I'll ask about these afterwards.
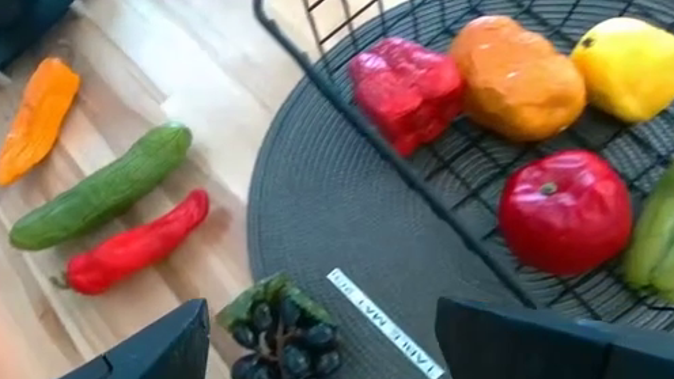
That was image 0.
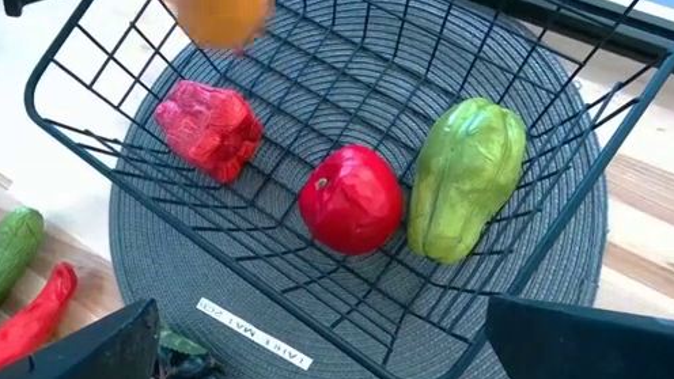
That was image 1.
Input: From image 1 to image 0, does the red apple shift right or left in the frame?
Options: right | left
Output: right
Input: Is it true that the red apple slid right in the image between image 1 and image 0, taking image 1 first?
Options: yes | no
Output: yes
